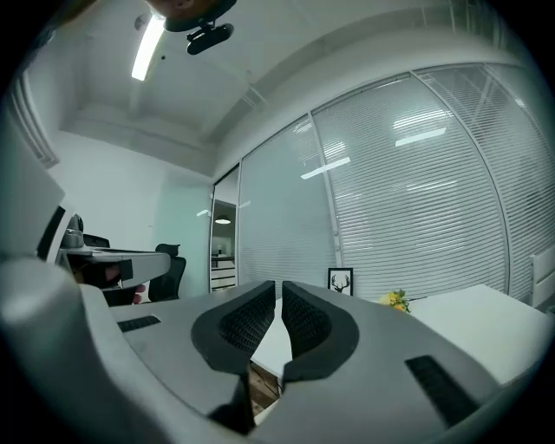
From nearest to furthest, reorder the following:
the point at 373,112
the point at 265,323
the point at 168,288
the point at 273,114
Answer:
the point at 265,323
the point at 373,112
the point at 168,288
the point at 273,114

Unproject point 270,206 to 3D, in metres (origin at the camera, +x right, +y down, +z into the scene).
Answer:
(-0.081, -0.118, 1.234)

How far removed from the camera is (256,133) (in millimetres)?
1651

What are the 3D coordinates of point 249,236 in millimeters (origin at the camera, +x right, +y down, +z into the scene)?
(-311, 182, 1360)

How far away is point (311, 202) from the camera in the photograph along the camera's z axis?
959 millimetres

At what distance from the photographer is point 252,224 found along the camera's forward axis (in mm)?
1358

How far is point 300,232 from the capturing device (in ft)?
3.213

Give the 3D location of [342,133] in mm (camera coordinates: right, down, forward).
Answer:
(504, -675, 854)

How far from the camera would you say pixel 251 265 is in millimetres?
1268

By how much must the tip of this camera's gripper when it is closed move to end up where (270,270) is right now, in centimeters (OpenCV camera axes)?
(-6.0, 40.2, 99.3)

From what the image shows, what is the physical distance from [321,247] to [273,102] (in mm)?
2062

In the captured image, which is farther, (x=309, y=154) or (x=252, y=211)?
(x=252, y=211)

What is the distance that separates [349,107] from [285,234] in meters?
1.228

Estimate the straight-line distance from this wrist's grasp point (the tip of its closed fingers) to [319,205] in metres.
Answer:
0.876

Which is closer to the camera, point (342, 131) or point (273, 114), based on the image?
point (342, 131)

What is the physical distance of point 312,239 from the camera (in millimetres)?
905

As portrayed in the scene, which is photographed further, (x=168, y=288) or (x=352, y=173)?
(x=168, y=288)

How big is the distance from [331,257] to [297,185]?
63.6 cm

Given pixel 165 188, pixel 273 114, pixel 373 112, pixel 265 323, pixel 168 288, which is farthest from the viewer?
pixel 165 188

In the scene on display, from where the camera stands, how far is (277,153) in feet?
4.272

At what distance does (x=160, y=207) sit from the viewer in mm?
1645

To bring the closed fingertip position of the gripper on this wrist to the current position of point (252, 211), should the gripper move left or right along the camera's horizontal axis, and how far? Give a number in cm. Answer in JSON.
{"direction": "left", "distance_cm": 27.3}

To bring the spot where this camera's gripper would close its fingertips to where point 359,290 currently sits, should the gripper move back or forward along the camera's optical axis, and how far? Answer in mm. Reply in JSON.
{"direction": "forward", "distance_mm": 525}

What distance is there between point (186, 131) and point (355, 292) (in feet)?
12.108

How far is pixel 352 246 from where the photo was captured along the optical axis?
2.343ft

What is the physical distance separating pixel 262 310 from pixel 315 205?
91.1 cm

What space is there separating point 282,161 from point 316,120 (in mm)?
517
